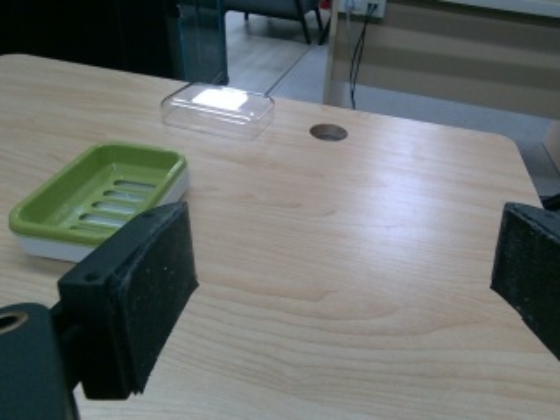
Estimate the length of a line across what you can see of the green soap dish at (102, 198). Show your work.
Actual span ~ 13.6 cm
Edges: (22, 242), (171, 150)
Apparent span = sqrt((171 - 22)**2 + (242 - 150)**2) = 175 px
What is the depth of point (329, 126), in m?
0.50
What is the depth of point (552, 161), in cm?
177.7
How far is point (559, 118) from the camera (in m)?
1.34
